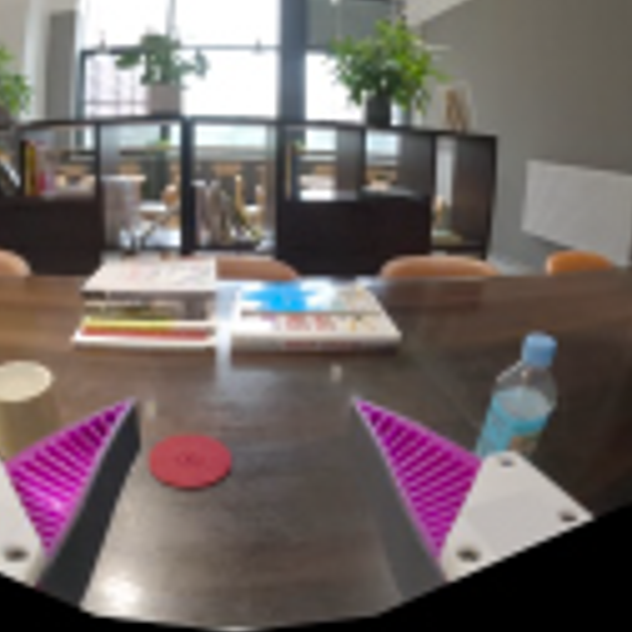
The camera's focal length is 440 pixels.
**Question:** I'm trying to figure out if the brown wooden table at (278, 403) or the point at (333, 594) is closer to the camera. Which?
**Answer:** The point at (333, 594).

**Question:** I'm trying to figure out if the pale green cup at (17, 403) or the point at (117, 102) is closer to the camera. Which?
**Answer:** The pale green cup at (17, 403).

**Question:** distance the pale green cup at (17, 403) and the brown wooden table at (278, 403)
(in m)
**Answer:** The distance is about 0.323m.

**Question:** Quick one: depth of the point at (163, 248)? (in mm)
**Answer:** Around 1754mm.

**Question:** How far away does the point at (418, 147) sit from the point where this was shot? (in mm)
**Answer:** 2031mm from the camera.

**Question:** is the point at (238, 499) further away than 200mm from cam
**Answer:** yes

